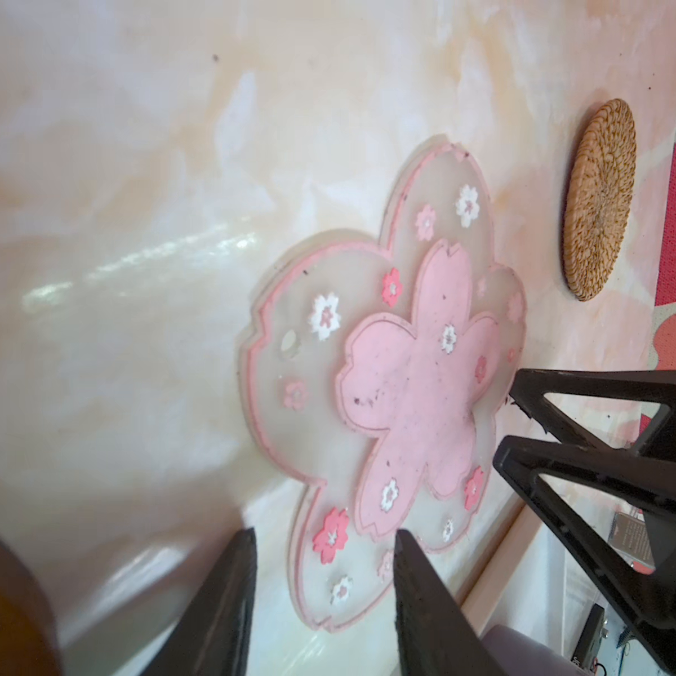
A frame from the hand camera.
> Is the brown disc at (603, 172) located on the left relative to the gripper in this image? Answer yes or no.
no
> Distance the end effector must still advance to draw even with the pink coaster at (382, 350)?
0.042 m
> how do i move the hand so it points straight at the pink coaster, left/right and up/down
0.018 m right; 0.029 m up
